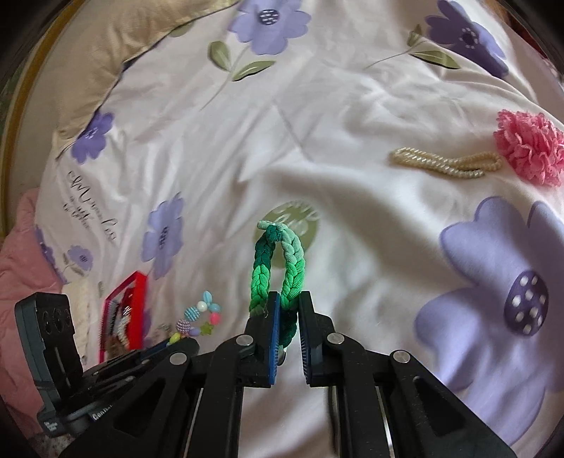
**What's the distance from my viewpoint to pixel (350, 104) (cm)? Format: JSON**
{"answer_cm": 24.5}

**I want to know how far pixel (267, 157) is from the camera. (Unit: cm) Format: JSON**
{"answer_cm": 27.5}

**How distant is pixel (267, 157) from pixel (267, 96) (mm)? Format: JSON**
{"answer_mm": 164}

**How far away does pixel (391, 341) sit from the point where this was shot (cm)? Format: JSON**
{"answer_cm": 11.7}

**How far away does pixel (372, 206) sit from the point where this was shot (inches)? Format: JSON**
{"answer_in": 6.1}

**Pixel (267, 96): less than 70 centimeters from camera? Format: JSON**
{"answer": true}

